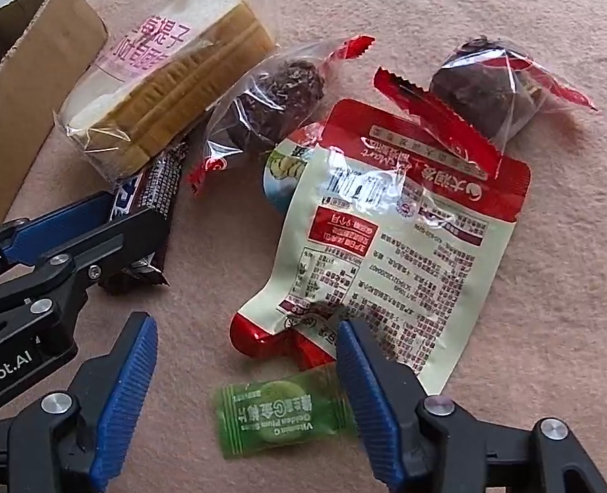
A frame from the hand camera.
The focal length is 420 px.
Question: Estimate the true distance between the bar at <160, 177> and the small green candy at <281, 419>. In inches, please.
Answer: Roughly 4.3 in.

Question: How much distance separates the camera from the point at <476, 307>, in inches?
Answer: Roughly 5.0 in.

Question: How much distance separates the camera from the small green candy at <281, 419>, in inches?
Answer: Roughly 4.9 in.

Question: Going by depth from the camera, is the point at <373, 155> the nearer one relative to the bar at <160, 177>? Yes or no?
Answer: Yes.

Question: So how far away from us is the point at <33, 244> in this picture, in inches?
Answer: Roughly 6.0 in.

